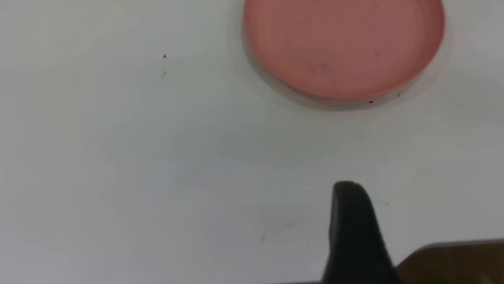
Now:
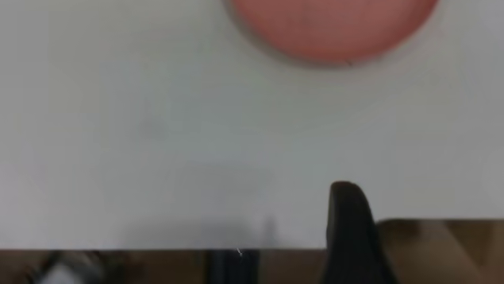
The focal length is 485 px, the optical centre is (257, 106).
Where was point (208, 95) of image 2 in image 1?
[244, 140]
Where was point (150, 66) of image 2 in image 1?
[190, 120]
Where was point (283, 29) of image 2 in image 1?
[306, 75]
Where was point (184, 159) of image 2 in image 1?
[226, 200]
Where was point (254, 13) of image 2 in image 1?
[279, 65]
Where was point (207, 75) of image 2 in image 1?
[242, 123]
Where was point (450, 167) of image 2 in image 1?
[485, 186]
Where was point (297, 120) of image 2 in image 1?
[328, 155]
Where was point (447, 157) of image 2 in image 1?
[480, 178]
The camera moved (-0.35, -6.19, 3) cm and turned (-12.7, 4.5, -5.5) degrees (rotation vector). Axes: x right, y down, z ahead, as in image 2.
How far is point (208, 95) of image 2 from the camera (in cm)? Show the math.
Match in image 1: (244, 140)
Lens distortion: small
With the camera's turn undone = (244, 140) rotated by (12.7, -4.5, 5.5) degrees = (207, 29)
Disparity in y = 29 − 95 = -66 px
Pixels from centre = 29 − 106 = -77 px
Depth = (focal length × move down − pixels from centre × move ahead) / disparity = (485 × (-6.19) − (-77) × 3) / (-66) = (-3002.15 − (-231)) / (-66) = -2771.15 / (-66) = 42.0 cm
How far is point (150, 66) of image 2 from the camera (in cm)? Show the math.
Match in image 1: (190, 120)
Lens distortion: small
With the camera's turn undone = (190, 120) rotated by (12.7, -4.5, 5.5) degrees = (153, 2)
Disparity in y = 2 − 66 = -64 px
Pixels from centre = 2 − 106 = -104 px
Depth = (focal length × move down − pixels from centre × move ahead) / disparity = (485 × (-6.19) − (-104) × 3) / (-64) = (-3002.15 − (-312)) / (-64) = -2690.15 / (-64) = 42.0 cm
